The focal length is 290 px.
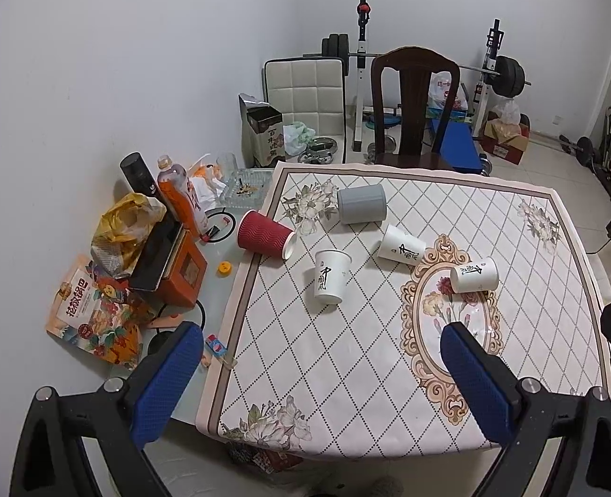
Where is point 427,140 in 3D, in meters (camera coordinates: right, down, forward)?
(0.790, -0.702, 1.665)

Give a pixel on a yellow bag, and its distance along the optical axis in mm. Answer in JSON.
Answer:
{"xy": [127, 226], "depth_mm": 511}

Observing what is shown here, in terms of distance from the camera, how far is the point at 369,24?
1.643 meters

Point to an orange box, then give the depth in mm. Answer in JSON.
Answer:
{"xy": [179, 271], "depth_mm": 523}

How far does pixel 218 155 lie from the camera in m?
0.776

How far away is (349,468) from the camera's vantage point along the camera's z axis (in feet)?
2.824

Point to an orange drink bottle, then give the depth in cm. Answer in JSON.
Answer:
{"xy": [179, 195], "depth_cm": 58.1}

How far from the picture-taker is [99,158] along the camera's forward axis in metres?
0.469

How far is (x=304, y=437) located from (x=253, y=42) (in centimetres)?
146.1

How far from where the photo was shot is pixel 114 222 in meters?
0.485

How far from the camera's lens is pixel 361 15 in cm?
146.7

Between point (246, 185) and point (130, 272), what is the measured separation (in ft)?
1.241

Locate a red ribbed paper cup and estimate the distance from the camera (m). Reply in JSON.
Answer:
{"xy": [266, 234], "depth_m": 0.589}

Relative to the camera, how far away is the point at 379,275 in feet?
1.908

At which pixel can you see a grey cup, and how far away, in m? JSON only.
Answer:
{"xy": [361, 203], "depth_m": 0.612}

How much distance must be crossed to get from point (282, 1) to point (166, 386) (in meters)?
2.005

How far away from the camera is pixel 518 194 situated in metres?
0.681

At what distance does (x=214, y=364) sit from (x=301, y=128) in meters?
1.159

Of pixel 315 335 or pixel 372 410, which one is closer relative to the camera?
pixel 372 410

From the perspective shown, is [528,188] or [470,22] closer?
[528,188]

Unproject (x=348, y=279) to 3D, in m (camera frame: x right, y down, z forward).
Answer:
(0.088, 0.063, 0.587)
